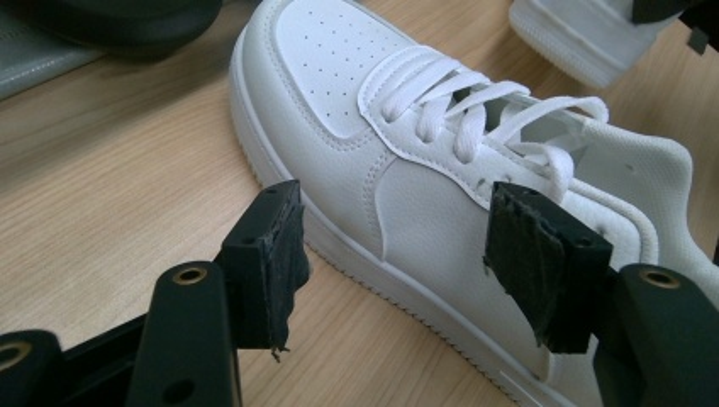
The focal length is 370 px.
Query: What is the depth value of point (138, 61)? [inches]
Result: 7.6 inches
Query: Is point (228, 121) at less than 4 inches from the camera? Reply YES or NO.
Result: NO
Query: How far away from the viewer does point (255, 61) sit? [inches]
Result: 6.3 inches
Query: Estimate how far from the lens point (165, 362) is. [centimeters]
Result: 5.1 centimeters
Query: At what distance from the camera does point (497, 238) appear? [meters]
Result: 0.097 meters
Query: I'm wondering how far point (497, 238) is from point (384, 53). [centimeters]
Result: 10.1 centimeters
